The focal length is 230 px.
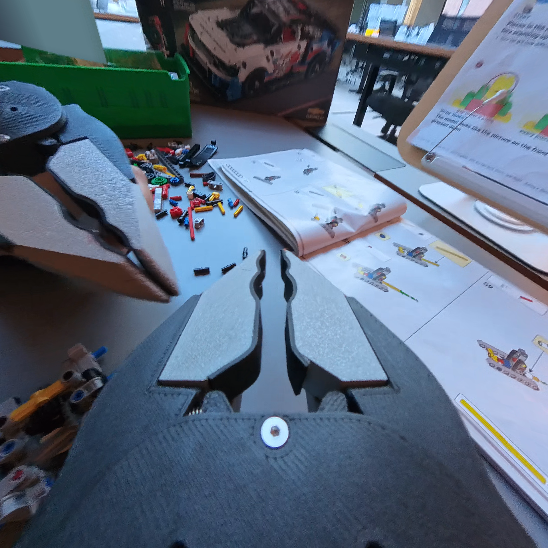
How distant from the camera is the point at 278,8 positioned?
1.573ft

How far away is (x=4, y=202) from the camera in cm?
10.3

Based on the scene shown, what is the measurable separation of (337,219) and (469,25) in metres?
2.723

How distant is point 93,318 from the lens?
19.3cm

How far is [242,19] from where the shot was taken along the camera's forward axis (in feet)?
1.625

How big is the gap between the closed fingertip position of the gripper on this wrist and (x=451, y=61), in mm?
392

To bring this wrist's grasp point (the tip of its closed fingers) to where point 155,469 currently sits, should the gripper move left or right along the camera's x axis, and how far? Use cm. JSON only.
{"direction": "left", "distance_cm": 2.2}

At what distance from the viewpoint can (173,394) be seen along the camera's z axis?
6.1 cm

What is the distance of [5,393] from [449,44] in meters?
3.047

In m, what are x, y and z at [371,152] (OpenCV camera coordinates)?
(0.218, -0.271, 0.513)

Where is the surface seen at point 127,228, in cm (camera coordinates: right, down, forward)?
(-6.9, -2.2, 10.9)

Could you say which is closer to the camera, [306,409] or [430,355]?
[306,409]

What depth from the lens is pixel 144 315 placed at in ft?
0.654

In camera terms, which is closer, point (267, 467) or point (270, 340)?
point (267, 467)

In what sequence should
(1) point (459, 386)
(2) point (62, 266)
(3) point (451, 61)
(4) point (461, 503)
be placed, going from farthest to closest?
(3) point (451, 61)
(1) point (459, 386)
(2) point (62, 266)
(4) point (461, 503)

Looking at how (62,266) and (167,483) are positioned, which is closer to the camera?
(167,483)

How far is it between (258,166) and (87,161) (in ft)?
1.019

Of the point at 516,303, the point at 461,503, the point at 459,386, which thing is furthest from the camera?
the point at 516,303

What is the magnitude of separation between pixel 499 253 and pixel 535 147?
127 millimetres

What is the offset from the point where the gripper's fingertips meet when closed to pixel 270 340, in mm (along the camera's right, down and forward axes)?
(-3, 71, 42)

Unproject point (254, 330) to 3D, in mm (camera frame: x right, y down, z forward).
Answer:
(-7, 19, 79)

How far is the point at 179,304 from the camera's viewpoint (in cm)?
21.0

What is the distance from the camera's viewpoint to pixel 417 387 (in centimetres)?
6.3

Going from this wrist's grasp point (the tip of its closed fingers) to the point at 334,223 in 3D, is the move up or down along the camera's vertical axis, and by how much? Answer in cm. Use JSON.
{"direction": "up", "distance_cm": 4.7}

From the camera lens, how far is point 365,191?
0.335 metres

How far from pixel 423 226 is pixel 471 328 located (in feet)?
0.552

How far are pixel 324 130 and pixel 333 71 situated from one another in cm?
12.2
